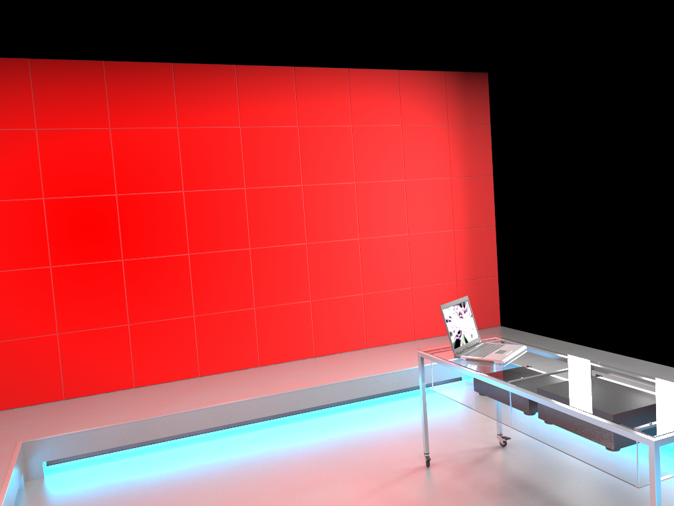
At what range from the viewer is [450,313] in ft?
10.5

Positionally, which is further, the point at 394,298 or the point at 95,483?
the point at 394,298

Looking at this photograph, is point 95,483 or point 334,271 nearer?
point 95,483

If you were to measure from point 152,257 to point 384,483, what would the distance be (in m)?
2.50

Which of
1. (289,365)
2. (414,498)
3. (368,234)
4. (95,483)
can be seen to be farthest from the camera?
(368,234)

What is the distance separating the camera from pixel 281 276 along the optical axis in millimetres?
5009

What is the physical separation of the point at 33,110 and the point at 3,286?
4.21 ft

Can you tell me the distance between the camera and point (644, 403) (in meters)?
2.30

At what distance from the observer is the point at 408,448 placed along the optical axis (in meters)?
3.71

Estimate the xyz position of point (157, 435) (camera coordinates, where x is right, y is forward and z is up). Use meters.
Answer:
(-1.18, 3.89, -1.20)

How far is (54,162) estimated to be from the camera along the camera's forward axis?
4.31 meters

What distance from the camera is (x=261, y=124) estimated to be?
16.0 feet

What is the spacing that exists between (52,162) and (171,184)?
848 millimetres

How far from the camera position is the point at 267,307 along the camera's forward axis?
16.3 ft

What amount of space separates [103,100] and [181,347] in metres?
1.99

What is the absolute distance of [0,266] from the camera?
13.8 feet

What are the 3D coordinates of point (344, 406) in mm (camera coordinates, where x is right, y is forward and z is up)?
(62, 4578, -1189)

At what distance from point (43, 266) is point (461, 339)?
9.99ft

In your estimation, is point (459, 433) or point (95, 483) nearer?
point (95, 483)

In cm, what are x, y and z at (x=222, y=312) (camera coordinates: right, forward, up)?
(-94, 483, -49)

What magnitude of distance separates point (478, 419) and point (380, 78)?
302cm

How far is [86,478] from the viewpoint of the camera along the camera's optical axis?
359 cm

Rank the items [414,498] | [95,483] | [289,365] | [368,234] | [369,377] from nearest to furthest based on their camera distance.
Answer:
[414,498] < [95,483] < [369,377] < [289,365] < [368,234]
